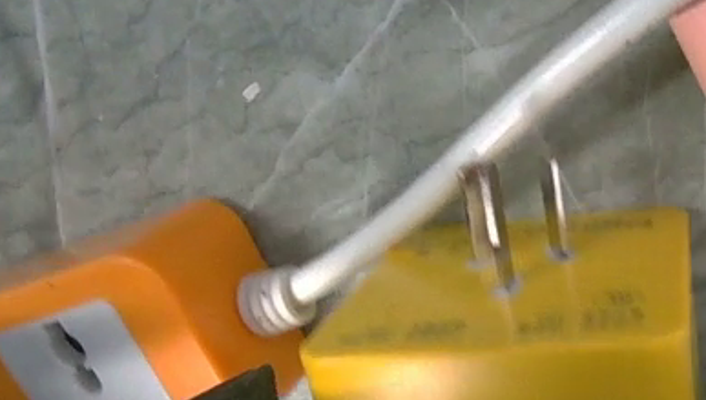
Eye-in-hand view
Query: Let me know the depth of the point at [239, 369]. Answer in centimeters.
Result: 16.8 centimeters.
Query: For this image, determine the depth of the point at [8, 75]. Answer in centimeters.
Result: 20.1 centimeters.
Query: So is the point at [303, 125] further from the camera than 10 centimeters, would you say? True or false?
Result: True.
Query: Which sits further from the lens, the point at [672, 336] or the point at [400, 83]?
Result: The point at [400, 83].
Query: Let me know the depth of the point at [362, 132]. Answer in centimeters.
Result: 17.3 centimeters.
